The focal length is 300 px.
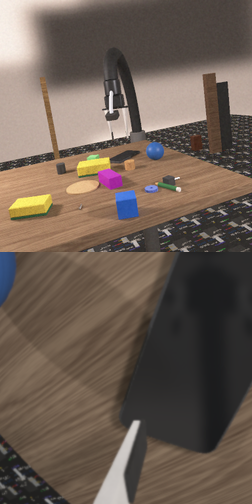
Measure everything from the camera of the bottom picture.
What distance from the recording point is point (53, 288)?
0.599 ft

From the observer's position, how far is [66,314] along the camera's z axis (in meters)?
0.188

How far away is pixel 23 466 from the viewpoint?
1.545 metres

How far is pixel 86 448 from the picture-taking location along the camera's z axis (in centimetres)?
23.7

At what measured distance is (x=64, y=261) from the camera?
0.173m

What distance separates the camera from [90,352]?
0.643ft

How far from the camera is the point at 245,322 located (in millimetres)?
154
